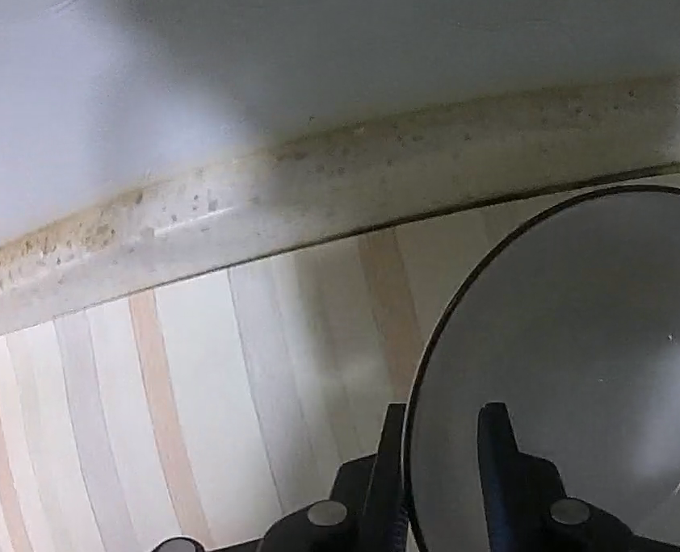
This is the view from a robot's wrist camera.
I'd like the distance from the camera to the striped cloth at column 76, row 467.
173 mm
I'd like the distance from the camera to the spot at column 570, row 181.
168 mm
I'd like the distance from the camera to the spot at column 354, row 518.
76 mm
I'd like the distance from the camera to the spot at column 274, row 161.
153 mm
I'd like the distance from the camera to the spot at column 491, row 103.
145 mm
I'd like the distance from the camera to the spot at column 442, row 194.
166 mm
